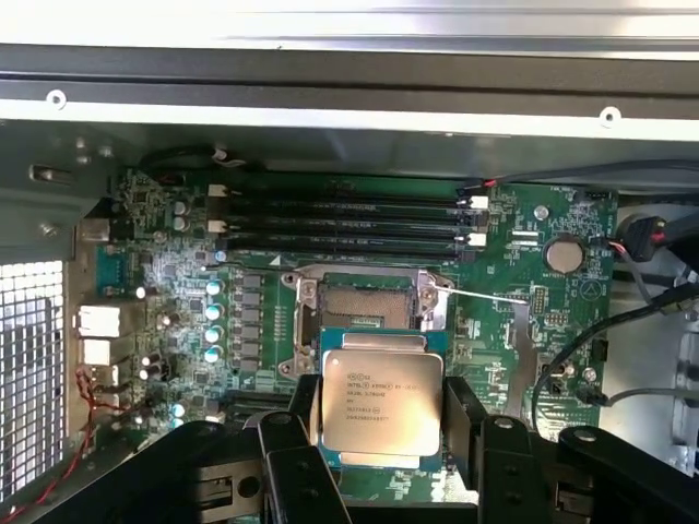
Checking: how far is the cpu @ column 381, row 400 from my camera right now? A rough figure will do. Answer in a sentence.
From where the picture was taken, the cpu @ column 381, row 400 is about 14cm away.
Calculate the distance from the cpu @ column 381, row 400 to pixel column 535, row 238. A rough figure will do. Answer in a sentence.
Between the cpu @ column 381, row 400 and pixel column 535, row 238, the distance is 16cm.
Depth check: is pixel column 671, row 261 in front of pixel column 402, row 364 from the camera's point of view? (yes/no)
No
Ranking pixel column 535, row 238 and pixel column 461, row 92 by distance from the camera, which comes out farther? Answer in a sentence.
In this photo, of pixel column 535, row 238 and pixel column 461, row 92, the more distant one is pixel column 535, row 238.
Please tell me the depth of pixel column 285, row 164 as seen from the camera. A rough figure will do. Answer in a sentence.
Measured from the camera, pixel column 285, row 164 is 25cm away.
Give an estimate of the distance between pixel column 671, row 261 and pixel column 522, row 102. A rough figure will do. Answer in a sentence.
The vector from pixel column 671, row 261 to pixel column 522, row 102 has a length of 23cm.
Quick one: depth of pixel column 246, row 230? A rough figure will do. Answer in a sentence.
The range from the camera to pixel column 246, row 230 is 26cm.
Estimate the distance from the camera to pixel column 522, row 102. A rough figure will do. Answer in a sentence.
Pixel column 522, row 102 has a depth from the camera of 10cm.
